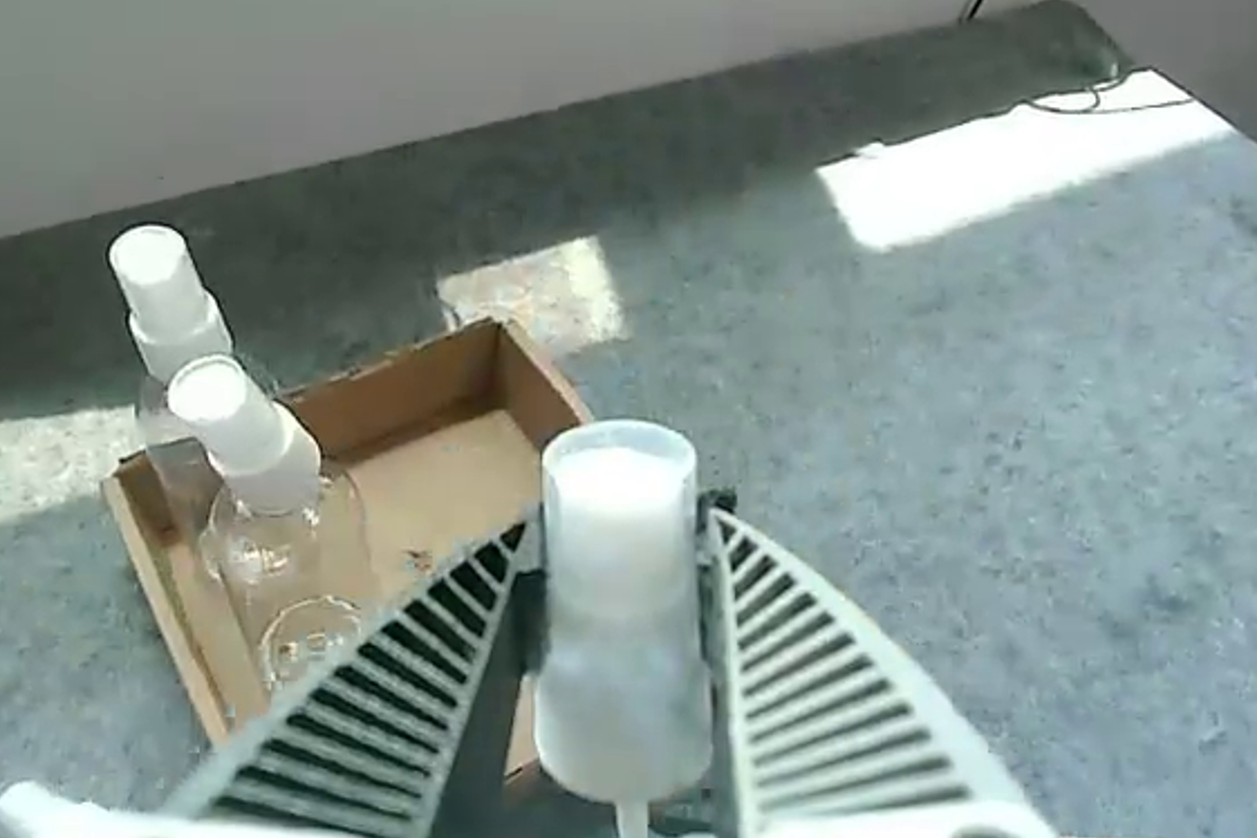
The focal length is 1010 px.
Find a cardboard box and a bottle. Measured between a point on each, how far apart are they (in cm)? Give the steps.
Cardboard box: pixel (442, 429), depth ≈ 39.8 cm
Bottle: pixel (283, 538), depth ≈ 26.2 cm
Gap across the image ≈ 3.1 cm
Depth gap = 39.8 − 26.2 = 13.6 cm
Distance = √(gap across the image² + depth gap²) = √(3.1² + 13.6²) = 13.9 cm
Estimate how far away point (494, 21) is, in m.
0.49
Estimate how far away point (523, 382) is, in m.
0.39
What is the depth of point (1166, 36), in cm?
75.1
